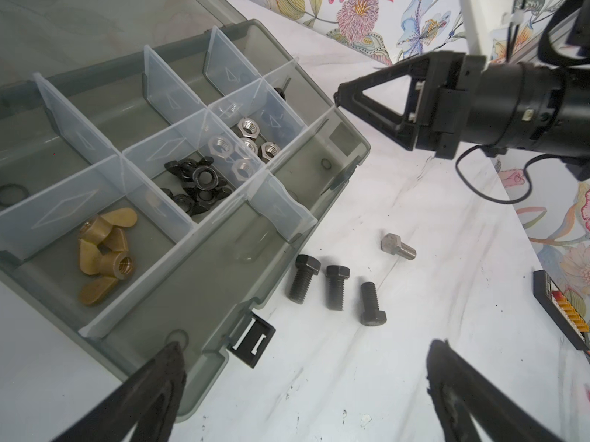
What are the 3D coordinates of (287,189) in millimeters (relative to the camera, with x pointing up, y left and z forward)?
(34, 8, 282)

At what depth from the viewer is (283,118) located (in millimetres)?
256

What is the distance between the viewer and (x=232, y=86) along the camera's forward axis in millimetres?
267

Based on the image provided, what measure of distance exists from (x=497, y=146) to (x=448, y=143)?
0.054 metres

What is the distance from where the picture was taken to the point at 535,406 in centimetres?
35.4

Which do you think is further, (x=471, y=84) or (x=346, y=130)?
(x=346, y=130)

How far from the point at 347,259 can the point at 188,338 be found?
174mm

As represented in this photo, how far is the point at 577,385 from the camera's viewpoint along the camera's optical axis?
1.409 feet

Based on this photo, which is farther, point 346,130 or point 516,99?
point 346,130

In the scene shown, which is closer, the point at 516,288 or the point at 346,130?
the point at 346,130

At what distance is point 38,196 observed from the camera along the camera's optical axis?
5.29 inches

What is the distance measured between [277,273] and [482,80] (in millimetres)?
203

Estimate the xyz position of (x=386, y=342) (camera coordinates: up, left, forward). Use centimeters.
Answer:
(-12.5, -10.2, 27.3)

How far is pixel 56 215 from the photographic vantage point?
0.511 ft

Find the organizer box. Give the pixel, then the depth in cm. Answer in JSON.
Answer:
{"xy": [205, 298], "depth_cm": 20.5}

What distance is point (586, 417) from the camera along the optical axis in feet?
1.330

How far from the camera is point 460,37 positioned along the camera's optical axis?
0.559m

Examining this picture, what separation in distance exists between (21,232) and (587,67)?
14.61 inches
